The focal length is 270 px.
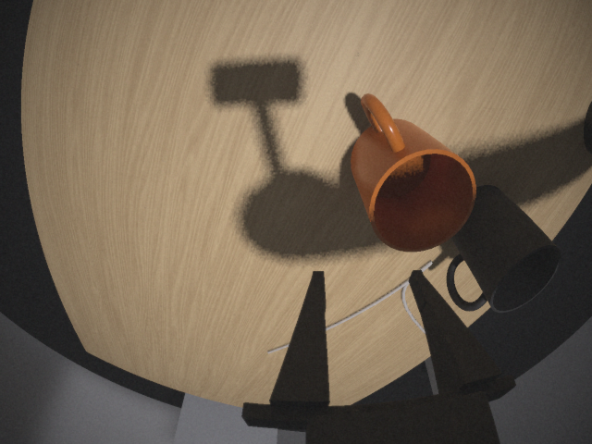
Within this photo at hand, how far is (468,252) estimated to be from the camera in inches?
9.02

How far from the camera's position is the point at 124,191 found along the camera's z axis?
26.3 cm

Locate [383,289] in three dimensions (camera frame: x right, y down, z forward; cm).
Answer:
(11.7, 8.9, 33.6)

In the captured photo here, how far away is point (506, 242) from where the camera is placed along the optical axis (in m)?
0.182

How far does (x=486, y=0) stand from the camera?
0.137 m

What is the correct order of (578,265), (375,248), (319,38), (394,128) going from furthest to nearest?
1. (578,265)
2. (375,248)
3. (319,38)
4. (394,128)

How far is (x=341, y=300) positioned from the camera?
34.9 cm

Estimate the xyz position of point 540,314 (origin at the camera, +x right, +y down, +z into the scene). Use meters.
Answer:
(2.326, 0.875, 1.674)

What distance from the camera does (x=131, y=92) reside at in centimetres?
20.1

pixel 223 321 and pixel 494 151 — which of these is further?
pixel 223 321

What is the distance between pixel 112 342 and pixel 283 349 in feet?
1.412

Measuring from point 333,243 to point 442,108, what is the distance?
18.2 centimetres

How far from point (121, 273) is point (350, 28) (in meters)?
0.422

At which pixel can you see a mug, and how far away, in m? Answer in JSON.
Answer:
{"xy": [414, 188], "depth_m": 0.248}

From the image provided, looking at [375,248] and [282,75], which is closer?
[282,75]

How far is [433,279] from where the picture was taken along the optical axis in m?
0.326

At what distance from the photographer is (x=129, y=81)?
19.5 cm

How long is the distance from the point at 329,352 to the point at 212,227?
1.025ft
